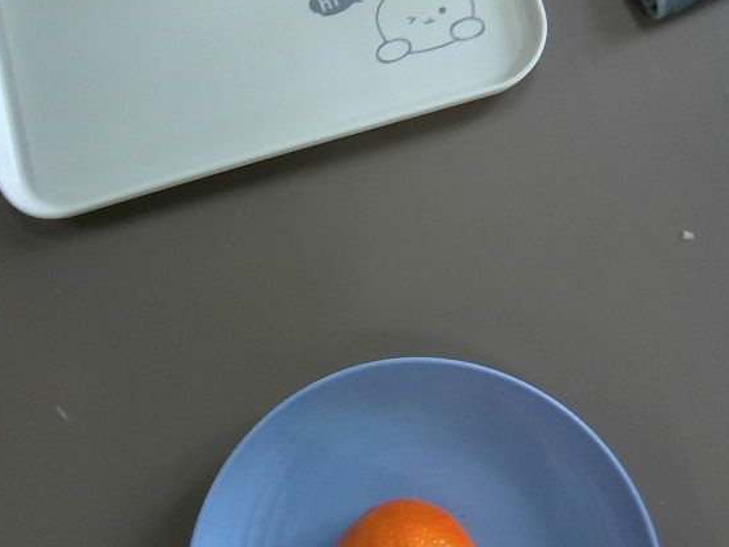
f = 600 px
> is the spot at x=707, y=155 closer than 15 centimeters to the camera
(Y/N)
N
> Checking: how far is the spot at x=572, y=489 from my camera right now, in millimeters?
281 millimeters
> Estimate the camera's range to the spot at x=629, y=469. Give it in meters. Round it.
0.30 meters
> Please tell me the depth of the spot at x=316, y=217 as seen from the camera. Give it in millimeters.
328 millimeters
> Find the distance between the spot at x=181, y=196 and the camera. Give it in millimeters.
337 millimeters
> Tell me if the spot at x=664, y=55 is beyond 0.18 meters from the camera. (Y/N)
Y
